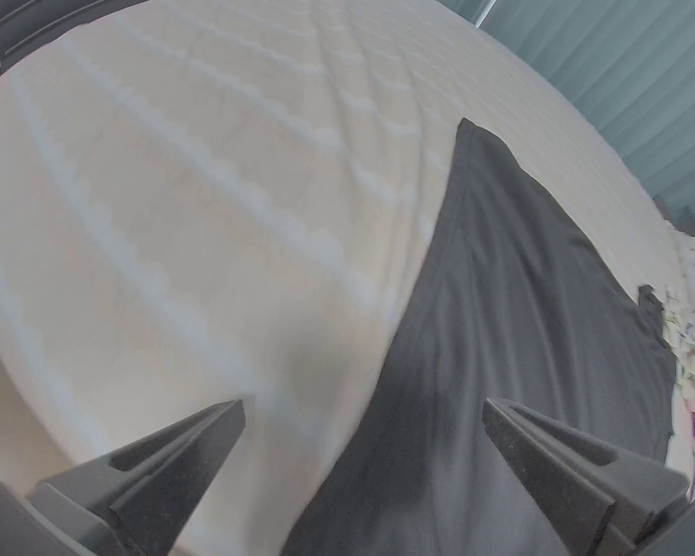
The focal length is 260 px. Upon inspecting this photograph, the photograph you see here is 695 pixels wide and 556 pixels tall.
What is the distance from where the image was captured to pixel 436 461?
0.388 feet

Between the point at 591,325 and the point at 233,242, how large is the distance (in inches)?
12.94

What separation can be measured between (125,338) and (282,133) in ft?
0.552

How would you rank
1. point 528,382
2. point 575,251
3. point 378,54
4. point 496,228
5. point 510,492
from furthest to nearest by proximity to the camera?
point 378,54
point 575,251
point 496,228
point 528,382
point 510,492

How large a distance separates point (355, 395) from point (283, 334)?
4.8 centimetres

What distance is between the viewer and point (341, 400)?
0.411 feet

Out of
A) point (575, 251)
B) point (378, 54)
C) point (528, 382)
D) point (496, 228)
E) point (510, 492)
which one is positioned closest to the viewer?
point (510, 492)

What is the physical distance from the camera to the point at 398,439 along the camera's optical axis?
0.118m

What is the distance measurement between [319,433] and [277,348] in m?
0.046

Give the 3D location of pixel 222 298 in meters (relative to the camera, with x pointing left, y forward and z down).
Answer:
(0.064, 0.127, 0.010)

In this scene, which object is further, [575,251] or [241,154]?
[575,251]

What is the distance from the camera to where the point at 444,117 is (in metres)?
0.261

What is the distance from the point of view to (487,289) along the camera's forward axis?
171 mm

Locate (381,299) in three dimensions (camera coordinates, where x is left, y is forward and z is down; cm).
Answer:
(-2.0, 15.1, 1.3)

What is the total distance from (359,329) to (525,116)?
517 mm

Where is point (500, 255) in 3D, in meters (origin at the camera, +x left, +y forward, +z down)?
(-0.121, 0.188, -0.018)

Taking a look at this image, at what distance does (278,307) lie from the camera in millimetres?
133

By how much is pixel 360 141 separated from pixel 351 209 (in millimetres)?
73

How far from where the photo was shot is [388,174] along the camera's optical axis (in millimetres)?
193

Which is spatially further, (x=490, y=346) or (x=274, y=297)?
(x=490, y=346)

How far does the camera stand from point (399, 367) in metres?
0.134

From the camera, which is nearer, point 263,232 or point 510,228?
point 263,232

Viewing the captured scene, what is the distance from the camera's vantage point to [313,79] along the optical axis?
21.6cm
